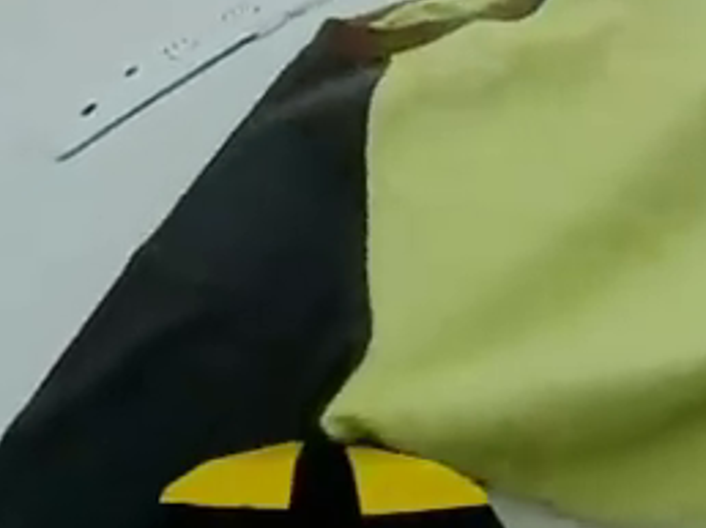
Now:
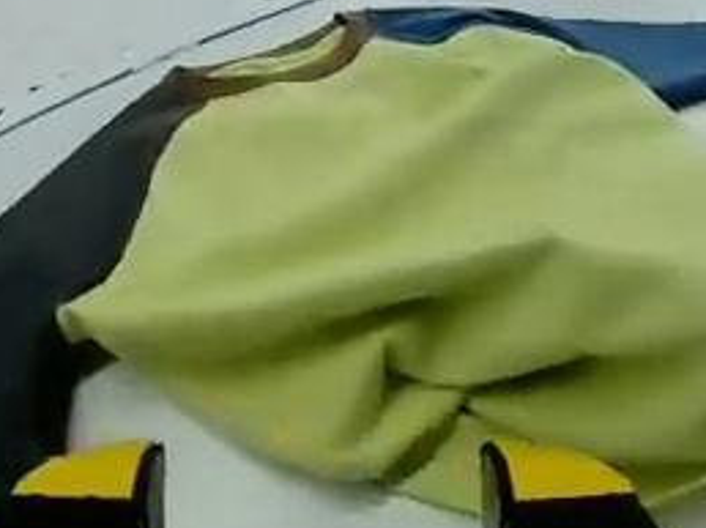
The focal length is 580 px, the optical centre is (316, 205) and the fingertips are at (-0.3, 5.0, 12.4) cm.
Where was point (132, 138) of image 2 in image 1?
[299, 117]
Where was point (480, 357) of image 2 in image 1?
out of view
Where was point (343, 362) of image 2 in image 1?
out of view
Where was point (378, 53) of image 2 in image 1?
out of view
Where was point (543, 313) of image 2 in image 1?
out of view
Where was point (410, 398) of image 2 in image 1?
out of view
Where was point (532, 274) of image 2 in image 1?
out of view
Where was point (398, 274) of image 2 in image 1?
out of view
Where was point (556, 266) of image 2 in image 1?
out of view
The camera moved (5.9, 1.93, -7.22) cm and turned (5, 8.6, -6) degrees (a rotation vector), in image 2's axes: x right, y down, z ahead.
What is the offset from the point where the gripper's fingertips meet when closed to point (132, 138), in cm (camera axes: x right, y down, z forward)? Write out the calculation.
In image 1: (299, 117)
Lens distortion: too large to triangulate
Estimated depth ≈ 29.6 cm
Right of the camera ≈ -9.8 cm
Down from the camera ≈ -3.6 cm
Offset = (right, down, depth) - fingertips = (-9.8, -3.6, 29.6) - (-0.3, 5.0, 12.4) = (-9.5, -8.6, 17.2) cm
Between the fingers? no
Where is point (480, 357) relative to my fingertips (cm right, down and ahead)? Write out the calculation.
In image 1: out of view, so can't triangulate
Estimated depth ≈ 15.0 cm
Right of the camera ≈ 4.5 cm
Down from the camera ≈ 4.1 cm
Offset = (right, down, depth) - fingertips = (4.5, 4.1, 15.0) - (-0.3, 5.0, 12.4) = (4.8, -0.9, 2.6) cm
Between the fingers? no
